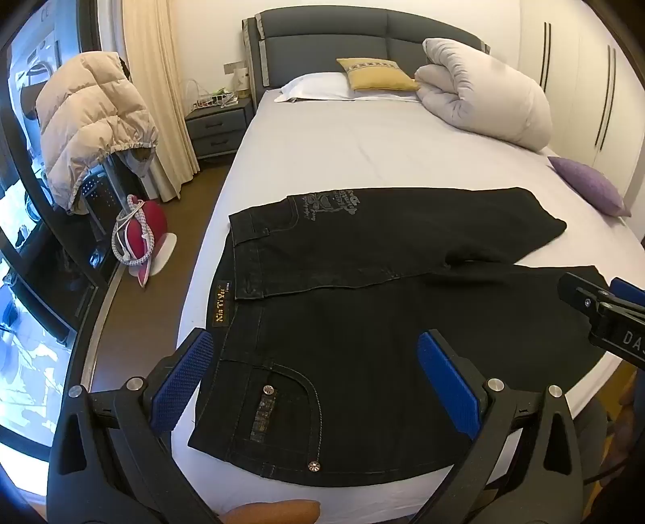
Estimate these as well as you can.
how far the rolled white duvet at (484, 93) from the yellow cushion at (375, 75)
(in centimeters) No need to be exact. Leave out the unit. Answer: 63
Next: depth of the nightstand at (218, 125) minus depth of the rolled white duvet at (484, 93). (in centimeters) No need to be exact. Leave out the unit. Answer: 88
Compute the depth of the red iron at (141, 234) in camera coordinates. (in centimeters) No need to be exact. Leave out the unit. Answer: 109
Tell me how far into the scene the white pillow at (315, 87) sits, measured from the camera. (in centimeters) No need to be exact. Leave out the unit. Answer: 110
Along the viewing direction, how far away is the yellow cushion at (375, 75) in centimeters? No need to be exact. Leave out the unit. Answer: 101
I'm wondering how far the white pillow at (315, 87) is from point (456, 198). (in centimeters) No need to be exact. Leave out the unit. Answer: 107
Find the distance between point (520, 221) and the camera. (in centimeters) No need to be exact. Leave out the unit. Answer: 41
